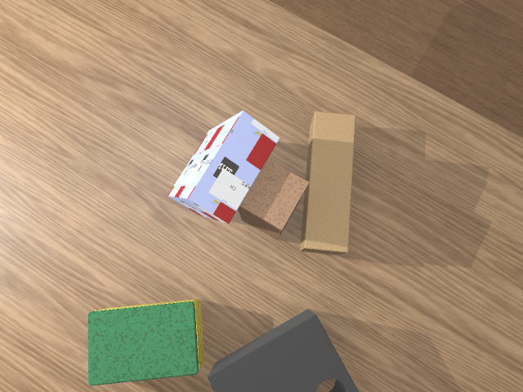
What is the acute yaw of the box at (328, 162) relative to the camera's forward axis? 6°
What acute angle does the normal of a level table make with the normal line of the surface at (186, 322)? 0°
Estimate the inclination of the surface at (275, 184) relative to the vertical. 90°
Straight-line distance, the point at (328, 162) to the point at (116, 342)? 24.7 cm
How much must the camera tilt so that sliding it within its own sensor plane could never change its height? 12°
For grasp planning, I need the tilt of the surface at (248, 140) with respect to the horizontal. 24°
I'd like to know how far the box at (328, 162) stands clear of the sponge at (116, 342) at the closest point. 10.9 cm
